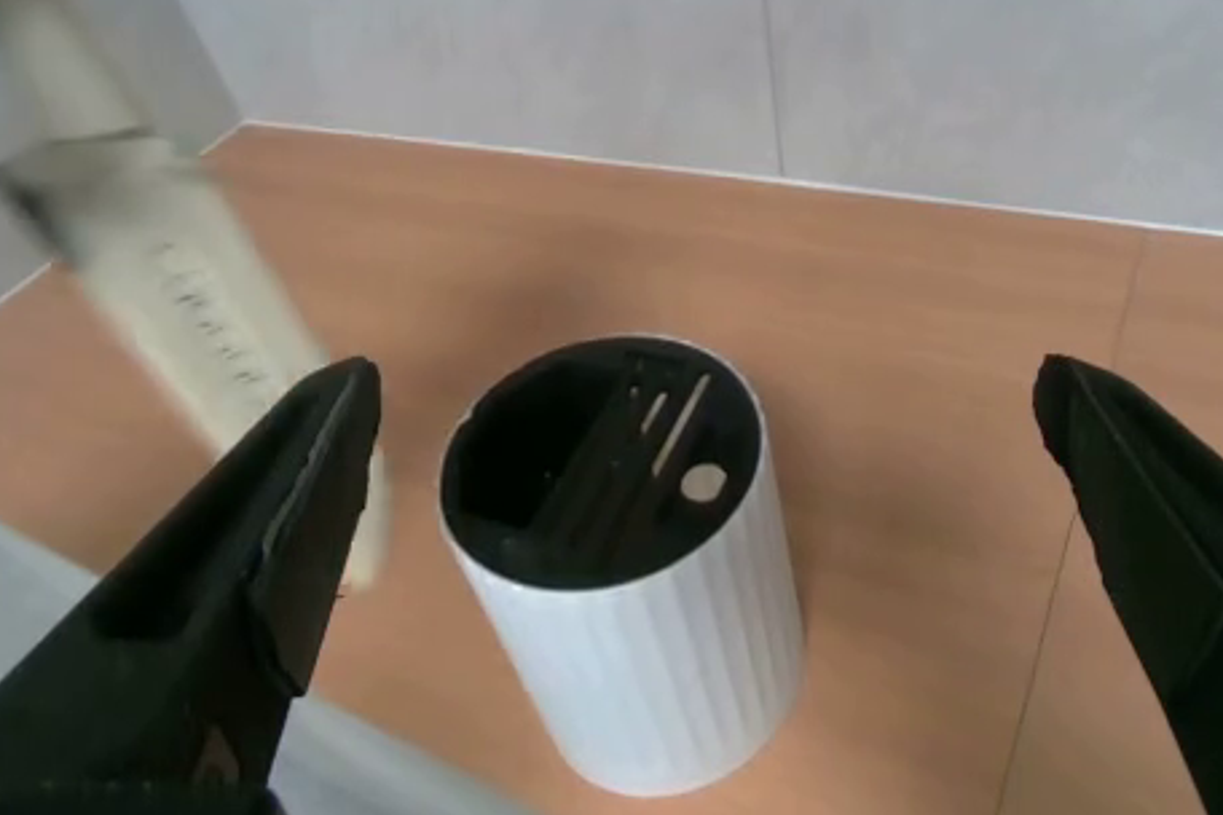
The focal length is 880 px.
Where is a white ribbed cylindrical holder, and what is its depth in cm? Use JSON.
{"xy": [655, 658], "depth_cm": 36.8}
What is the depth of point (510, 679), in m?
0.540
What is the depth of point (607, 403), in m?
0.405
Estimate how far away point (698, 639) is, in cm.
37.2
